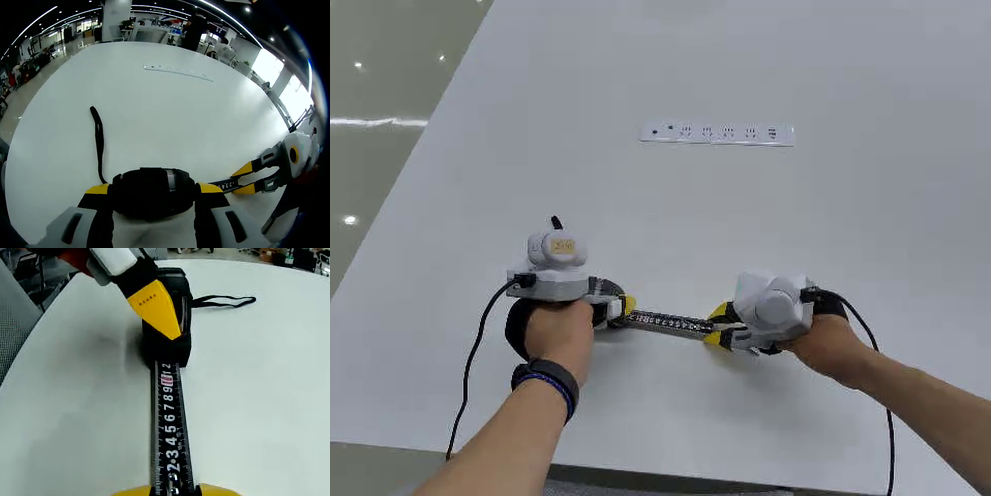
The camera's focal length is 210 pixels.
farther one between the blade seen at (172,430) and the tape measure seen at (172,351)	The tape measure
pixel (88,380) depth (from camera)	8.1 inches
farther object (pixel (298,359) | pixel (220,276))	Pixel (220,276)
